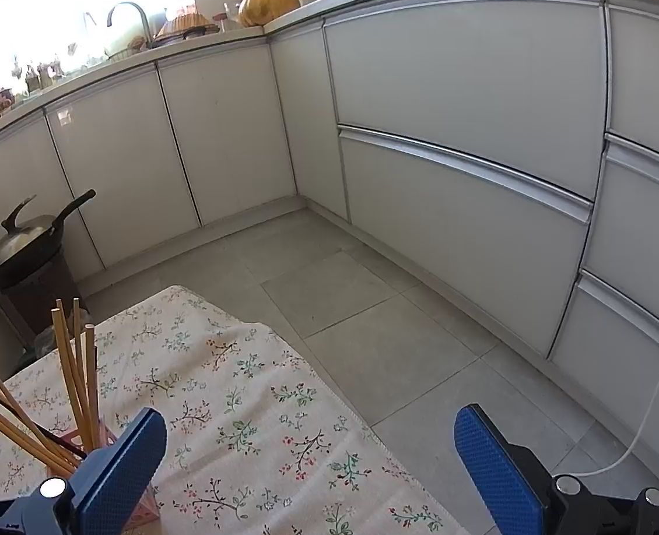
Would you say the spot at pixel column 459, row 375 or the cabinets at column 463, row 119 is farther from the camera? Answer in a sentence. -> Of the spot at pixel column 459, row 375 and the cabinets at column 463, row 119, the one farther from the camera is the spot at pixel column 459, row 375.
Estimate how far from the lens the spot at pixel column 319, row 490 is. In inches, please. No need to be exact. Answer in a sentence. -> From where the picture was taken, the spot at pixel column 319, row 490 is about 12 inches away.
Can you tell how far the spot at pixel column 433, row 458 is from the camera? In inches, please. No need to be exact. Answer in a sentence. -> Looking through the camera, the spot at pixel column 433, row 458 is about 22 inches away.
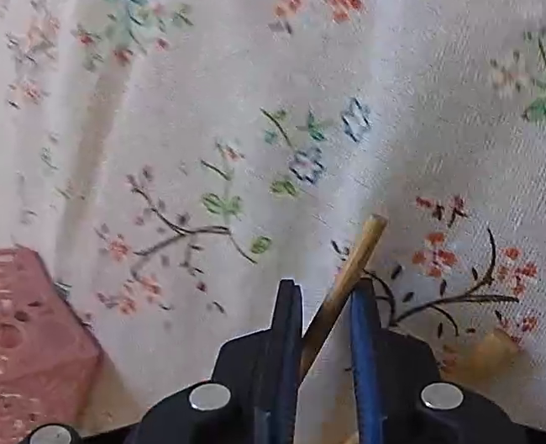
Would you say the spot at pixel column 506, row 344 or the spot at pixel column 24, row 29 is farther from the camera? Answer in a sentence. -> Of the spot at pixel column 506, row 344 and the spot at pixel column 24, row 29, the one farther from the camera is the spot at pixel column 24, row 29.
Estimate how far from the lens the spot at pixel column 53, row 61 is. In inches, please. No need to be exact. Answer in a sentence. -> From where the picture was taken, the spot at pixel column 53, row 61 is about 8 inches away.
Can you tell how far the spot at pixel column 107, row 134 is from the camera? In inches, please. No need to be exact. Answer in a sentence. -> Looking through the camera, the spot at pixel column 107, row 134 is about 7 inches away.
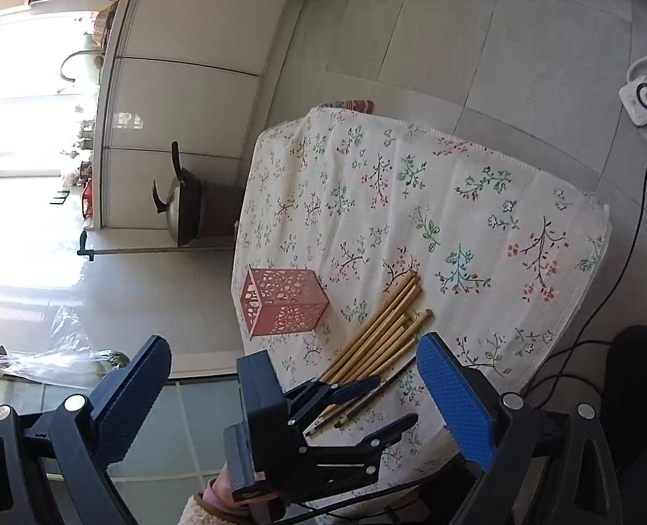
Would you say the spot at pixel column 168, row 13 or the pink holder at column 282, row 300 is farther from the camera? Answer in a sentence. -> Of the spot at pixel column 168, row 13 and the pink holder at column 282, row 300, the one farther from the camera is the spot at pixel column 168, row 13.
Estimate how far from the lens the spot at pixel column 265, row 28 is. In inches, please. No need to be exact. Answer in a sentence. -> From where the picture was taken, the spot at pixel column 265, row 28 is about 40 inches away.
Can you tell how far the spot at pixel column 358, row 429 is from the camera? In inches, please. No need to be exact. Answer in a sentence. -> Looking through the camera, the spot at pixel column 358, row 429 is about 14 inches away.
